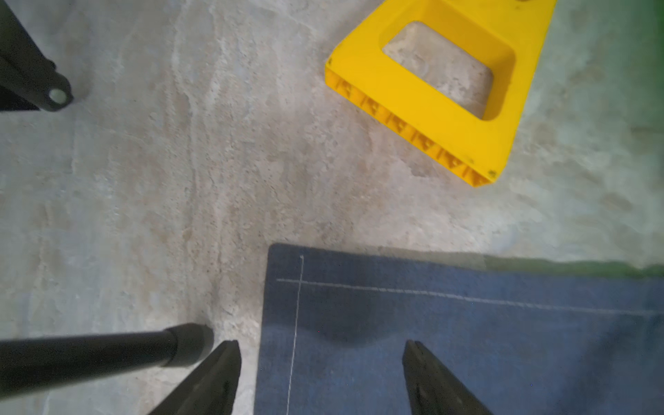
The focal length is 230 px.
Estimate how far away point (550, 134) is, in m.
0.118
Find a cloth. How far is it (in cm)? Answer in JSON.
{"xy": [467, 352], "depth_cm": 11.7}
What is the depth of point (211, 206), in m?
0.120
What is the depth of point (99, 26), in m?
0.122
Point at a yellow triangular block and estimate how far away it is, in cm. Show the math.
Location: (431, 93)
Edges: (343, 40), (526, 97)
Size in the image = sqrt((526 - 343)**2 + (97 - 40)**2) = 192 px
True size ~ 8.8 cm
Depth = focal length * true size / size in the image = 230 * 8.8 / 192 = 10.5 cm
